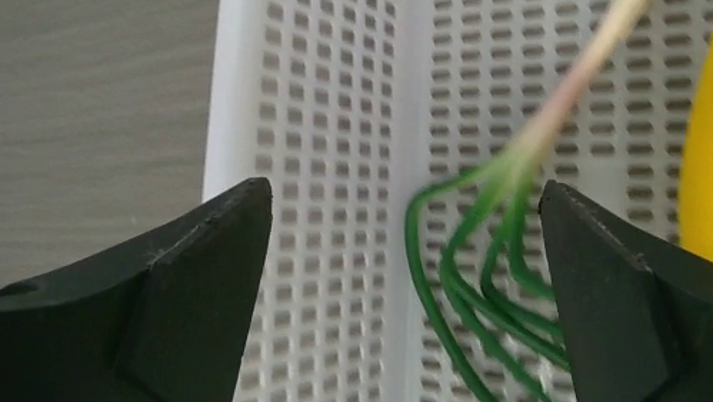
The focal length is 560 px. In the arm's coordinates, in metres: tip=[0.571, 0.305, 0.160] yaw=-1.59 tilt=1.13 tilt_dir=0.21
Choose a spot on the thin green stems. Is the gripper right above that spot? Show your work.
Thin green stems: at (486, 279)
Spot straight below the gripper: (520, 214)
Offset right in the picture ~ -0.016 m
Offset up in the picture ~ -0.029 m
Picture right, in the arm's axes = (cos(yaw), sin(yaw)) = (cos(-1.59), sin(-1.59)) = (-0.019, -1.000)
Picture up, in the arm's axes = (-sin(yaw), cos(yaw)) = (1.000, -0.019)
Move = offset right * picture right + offset up * picture up = -0.016 * (-0.019, -1.000) + (-0.029) * (1.000, -0.019) = (-0.029, 0.017) m
New position = tip + move = (0.571, 0.305) + (-0.029, 0.017) = (0.542, 0.322) m
Distance to move = sqrt((-0.029)**2 + 0.017**2) = 0.034 m
Lined up (within 0.02 m)? 0.034 >= 0.02, so no
